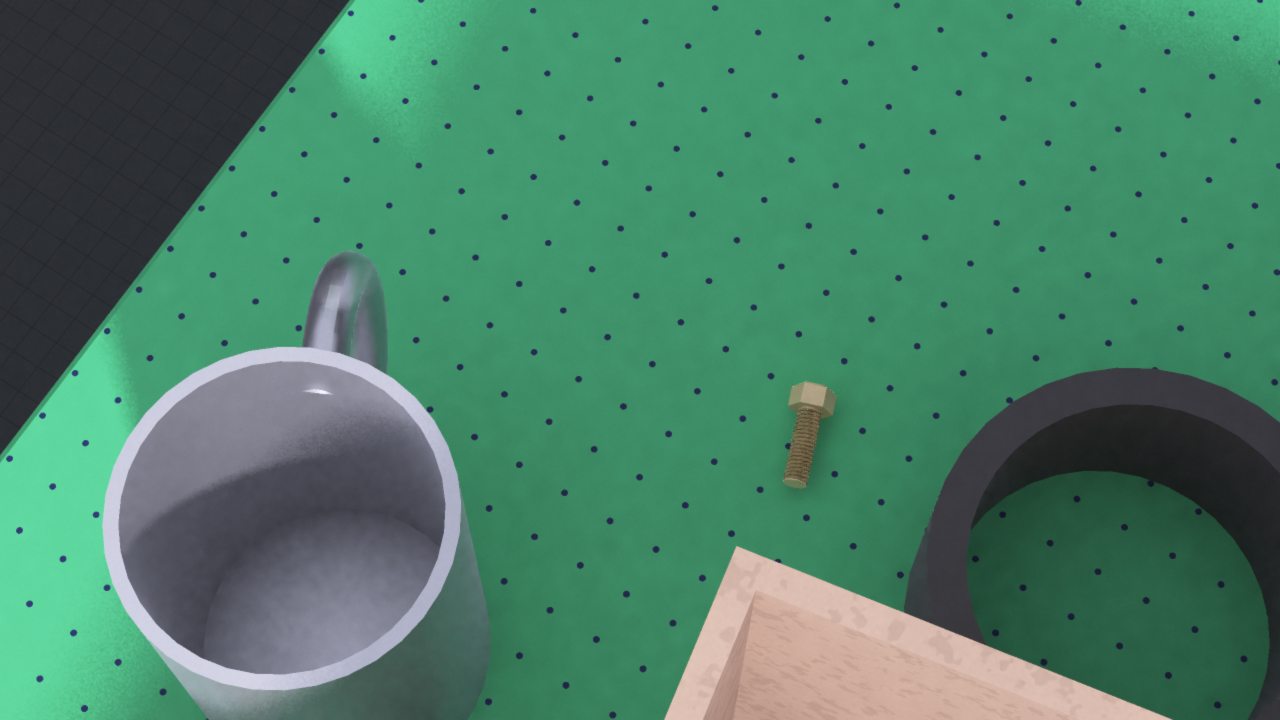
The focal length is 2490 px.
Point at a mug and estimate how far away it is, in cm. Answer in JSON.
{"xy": [302, 530], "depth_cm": 58.0}
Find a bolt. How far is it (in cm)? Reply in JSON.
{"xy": [806, 428], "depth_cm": 58.6}
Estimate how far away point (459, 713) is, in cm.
55.5
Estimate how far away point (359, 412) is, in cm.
51.0
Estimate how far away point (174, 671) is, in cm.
49.0
